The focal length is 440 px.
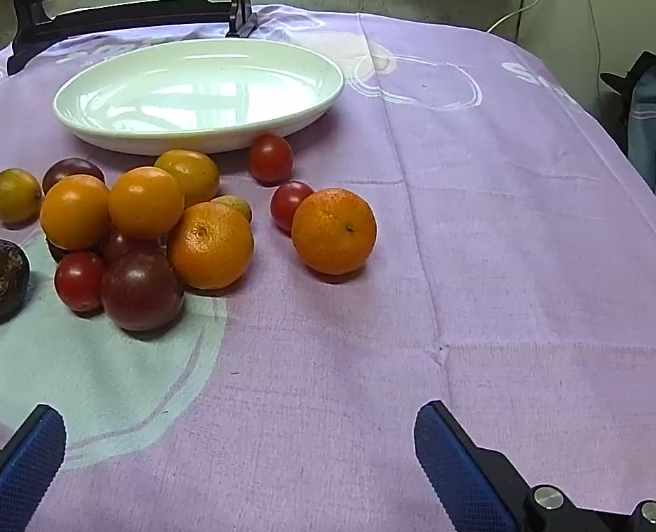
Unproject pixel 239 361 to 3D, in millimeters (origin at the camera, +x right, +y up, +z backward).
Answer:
(-39, -42, -187)

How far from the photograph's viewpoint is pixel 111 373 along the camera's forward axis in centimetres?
17.3

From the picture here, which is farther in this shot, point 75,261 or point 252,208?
point 252,208

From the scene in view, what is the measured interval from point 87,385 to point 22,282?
73mm

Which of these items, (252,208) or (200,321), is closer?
(200,321)

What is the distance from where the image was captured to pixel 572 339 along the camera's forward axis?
0.21 metres

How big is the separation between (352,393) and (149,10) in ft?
1.94

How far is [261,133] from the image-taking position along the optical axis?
28.0cm

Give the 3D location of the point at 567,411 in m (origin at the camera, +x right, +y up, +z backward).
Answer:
(0.119, -0.067, -0.179)

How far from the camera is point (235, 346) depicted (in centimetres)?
19.3

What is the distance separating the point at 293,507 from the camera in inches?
5.61

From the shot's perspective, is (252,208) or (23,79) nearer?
(252,208)

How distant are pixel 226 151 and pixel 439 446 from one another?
0.883 ft

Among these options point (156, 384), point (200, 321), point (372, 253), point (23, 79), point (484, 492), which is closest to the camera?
point (484, 492)

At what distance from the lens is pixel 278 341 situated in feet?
0.65

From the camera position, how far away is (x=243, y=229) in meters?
0.21

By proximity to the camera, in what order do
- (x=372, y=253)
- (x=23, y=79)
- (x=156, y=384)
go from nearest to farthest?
1. (x=156, y=384)
2. (x=372, y=253)
3. (x=23, y=79)

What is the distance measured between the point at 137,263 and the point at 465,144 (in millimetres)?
284

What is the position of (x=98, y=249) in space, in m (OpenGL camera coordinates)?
(-0.115, 0.009, -0.197)

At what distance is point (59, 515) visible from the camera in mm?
122

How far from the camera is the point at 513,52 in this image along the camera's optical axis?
1.866 ft

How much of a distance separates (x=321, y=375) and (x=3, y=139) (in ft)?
1.22

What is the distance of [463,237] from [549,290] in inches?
2.50
